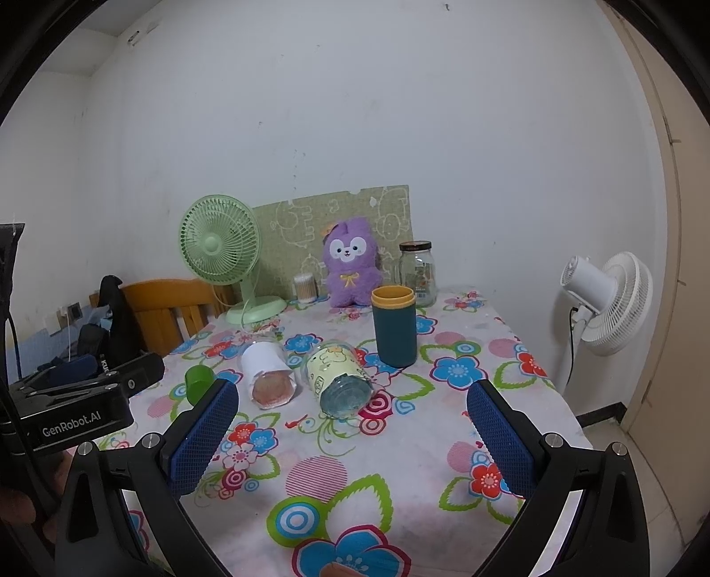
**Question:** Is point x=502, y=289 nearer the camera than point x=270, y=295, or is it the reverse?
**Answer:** Point x=502, y=289.

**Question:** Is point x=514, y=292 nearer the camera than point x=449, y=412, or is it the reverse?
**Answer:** Point x=449, y=412.

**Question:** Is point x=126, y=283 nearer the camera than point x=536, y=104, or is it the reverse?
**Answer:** Point x=536, y=104.

